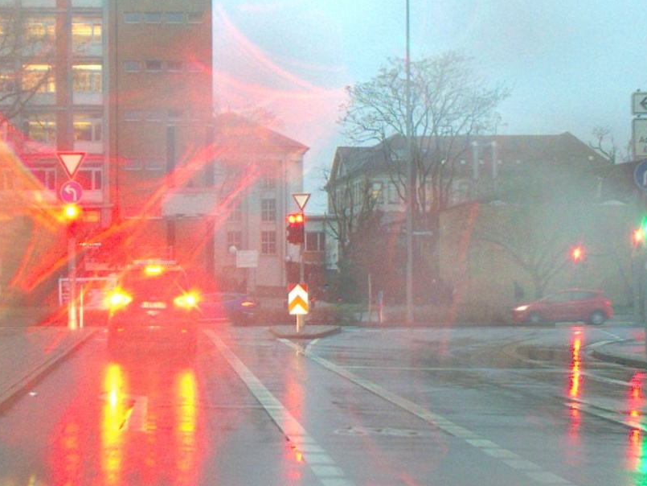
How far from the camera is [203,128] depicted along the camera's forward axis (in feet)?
114

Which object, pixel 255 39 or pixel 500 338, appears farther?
pixel 255 39

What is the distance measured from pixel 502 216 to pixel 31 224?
1294cm

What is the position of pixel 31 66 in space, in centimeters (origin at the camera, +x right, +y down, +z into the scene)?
(-773, -448, 3399)

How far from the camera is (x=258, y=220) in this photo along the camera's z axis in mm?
34811

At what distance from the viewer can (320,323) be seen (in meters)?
34.8

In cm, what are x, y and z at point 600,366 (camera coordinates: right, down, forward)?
(580, 248, 2813)

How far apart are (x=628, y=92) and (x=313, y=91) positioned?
11934mm

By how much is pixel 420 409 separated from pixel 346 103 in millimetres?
8869

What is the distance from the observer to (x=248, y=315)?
34820mm

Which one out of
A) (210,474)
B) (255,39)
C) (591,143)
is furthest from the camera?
(255,39)

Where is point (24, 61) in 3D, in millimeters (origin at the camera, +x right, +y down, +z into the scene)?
(-7893, -4582, 33902)

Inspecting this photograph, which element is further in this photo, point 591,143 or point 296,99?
point 296,99

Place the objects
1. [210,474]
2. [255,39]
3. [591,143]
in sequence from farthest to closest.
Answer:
[255,39] > [210,474] > [591,143]

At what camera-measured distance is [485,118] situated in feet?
93.1

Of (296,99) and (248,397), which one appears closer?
(248,397)

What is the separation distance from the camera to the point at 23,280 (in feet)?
112

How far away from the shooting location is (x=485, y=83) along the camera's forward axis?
1116 inches

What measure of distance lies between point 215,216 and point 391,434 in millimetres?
7200

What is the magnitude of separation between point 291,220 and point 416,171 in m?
3.52

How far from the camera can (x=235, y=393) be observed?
113 feet

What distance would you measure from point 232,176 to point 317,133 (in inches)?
98.3

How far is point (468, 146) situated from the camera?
28.5 m
